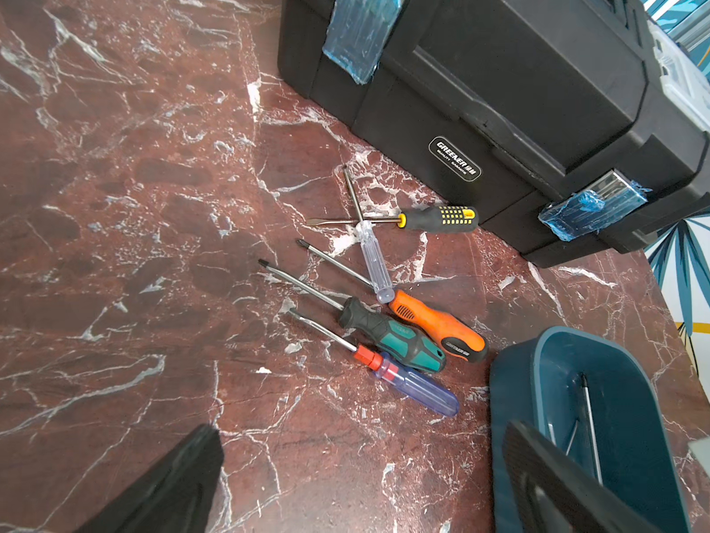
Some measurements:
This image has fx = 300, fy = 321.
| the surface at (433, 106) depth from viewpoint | 26.2 centimeters |
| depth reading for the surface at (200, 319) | 21.8 centimeters |
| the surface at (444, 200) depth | 35.5 centimeters |
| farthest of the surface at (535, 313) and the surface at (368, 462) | the surface at (535, 313) |
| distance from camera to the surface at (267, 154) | 28.3 centimeters |
